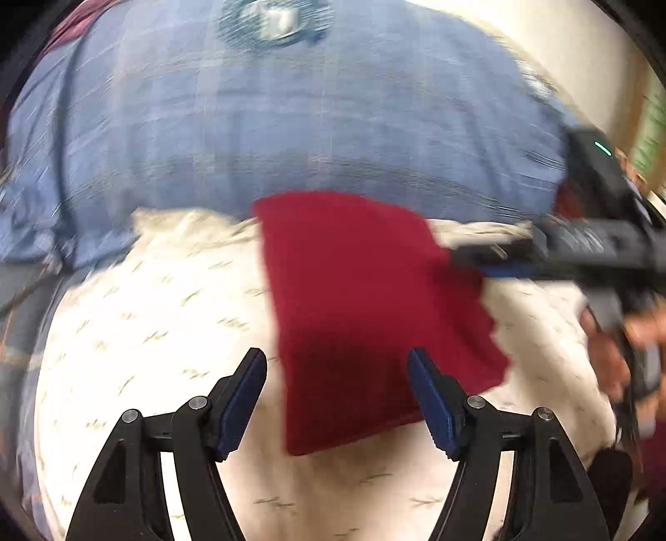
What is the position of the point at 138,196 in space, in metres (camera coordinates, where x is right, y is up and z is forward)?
(-0.244, 0.109, 0.237)

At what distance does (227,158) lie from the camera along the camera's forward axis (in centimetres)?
25.9

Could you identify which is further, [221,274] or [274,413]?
[221,274]

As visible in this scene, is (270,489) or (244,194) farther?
(244,194)

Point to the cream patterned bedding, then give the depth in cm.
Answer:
[145,333], 19.5 cm

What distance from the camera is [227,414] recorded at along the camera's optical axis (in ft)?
0.241

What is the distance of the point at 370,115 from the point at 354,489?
385 mm

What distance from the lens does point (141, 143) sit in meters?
0.212

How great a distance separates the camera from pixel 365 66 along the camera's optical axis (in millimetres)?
246

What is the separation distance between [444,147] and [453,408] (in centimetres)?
36.6

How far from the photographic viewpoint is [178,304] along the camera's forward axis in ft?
0.738

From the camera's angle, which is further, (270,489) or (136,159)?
(136,159)

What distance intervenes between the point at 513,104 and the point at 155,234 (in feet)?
1.997

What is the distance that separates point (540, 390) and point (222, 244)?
412 millimetres

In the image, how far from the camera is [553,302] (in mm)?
303

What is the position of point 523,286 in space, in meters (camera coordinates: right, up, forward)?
(0.285, -0.004, 0.315)

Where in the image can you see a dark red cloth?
[366, 300]

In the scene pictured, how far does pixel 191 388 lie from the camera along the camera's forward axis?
0.569ft

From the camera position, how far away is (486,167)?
0.341 metres
